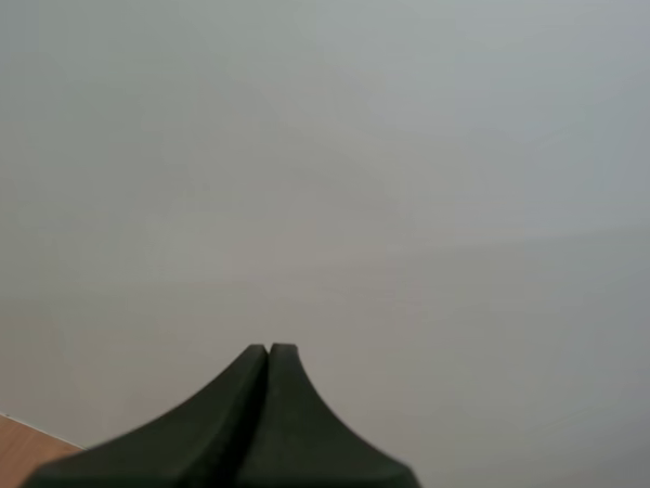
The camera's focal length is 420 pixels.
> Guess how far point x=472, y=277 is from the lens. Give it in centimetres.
approx. 26.8 cm
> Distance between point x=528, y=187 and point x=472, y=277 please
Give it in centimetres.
approx. 6.6 cm
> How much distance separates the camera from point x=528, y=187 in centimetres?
approx. 23.4 cm
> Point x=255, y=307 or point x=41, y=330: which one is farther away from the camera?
point x=41, y=330
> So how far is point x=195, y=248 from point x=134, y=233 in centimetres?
approx. 4.4 cm
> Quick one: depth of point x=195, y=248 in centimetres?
approx. 28.6 cm
